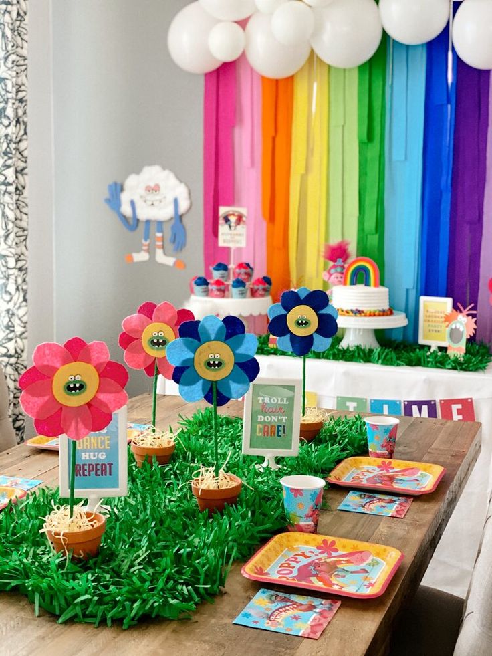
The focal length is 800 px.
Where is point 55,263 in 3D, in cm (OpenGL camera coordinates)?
(-94, 32, -392)

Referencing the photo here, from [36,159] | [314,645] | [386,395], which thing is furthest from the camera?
[36,159]

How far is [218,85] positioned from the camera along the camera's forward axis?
3643mm

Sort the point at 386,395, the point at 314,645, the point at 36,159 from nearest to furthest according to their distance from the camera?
the point at 314,645 < the point at 386,395 < the point at 36,159

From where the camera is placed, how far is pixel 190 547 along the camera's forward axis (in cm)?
130

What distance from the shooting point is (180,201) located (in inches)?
149

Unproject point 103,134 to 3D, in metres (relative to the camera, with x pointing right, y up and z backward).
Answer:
(-0.70, 0.95, -3.89)

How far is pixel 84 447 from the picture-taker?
1.43 meters

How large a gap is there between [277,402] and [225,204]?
2.14 metres

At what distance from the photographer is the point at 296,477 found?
149 centimetres

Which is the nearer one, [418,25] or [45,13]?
[418,25]

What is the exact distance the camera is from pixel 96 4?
150 inches

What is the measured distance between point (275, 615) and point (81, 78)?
10.7 feet

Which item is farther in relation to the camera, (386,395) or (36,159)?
(36,159)

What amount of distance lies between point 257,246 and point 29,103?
1.26 meters

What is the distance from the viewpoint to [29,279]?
3752 mm

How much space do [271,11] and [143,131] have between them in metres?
0.93

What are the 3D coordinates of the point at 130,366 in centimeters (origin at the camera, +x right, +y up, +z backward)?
(-27, -9, -184)

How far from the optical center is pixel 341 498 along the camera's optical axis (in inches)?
64.6

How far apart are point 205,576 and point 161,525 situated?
19cm

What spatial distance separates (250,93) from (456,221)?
1086mm

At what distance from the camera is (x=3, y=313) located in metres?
3.50
